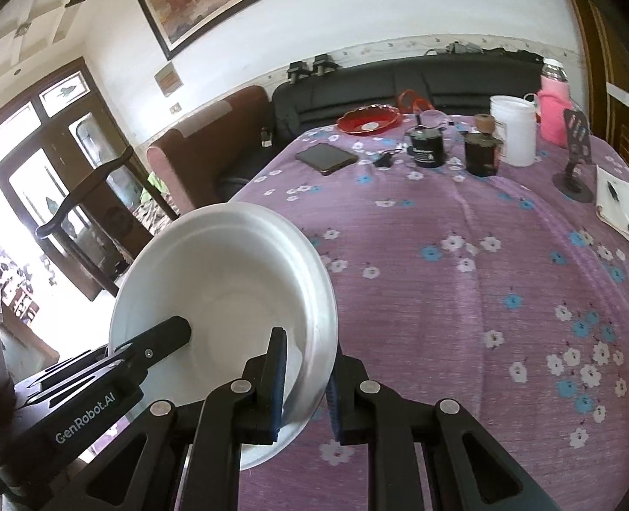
What's the distance to the point at (211,414) from the camera position? Tell me briefly.
Somewhere near 5.9 cm.
is the camera less than 50 cm away from the point at (456,220)
yes
Tell me how far into the scene the point at (383,266) sits, measured from the camera. Tell me briefly.
Close to 27.7 cm.
How far apart, point to point, are the point at (456,220) and the point at (383,266)? Tell me briefly.
About 11.4 cm, straight-line.
How far does the point at (87,212) lie from the point of view of this shot? Tell me briefly.
Somewhere near 57.3 cm.
i need the depth for the point at (363,194)
Tell me briefly.
Maybe 38.7 cm.
which is nearer, the point at (233,218) or the point at (217,173)
Tell me briefly.
the point at (233,218)
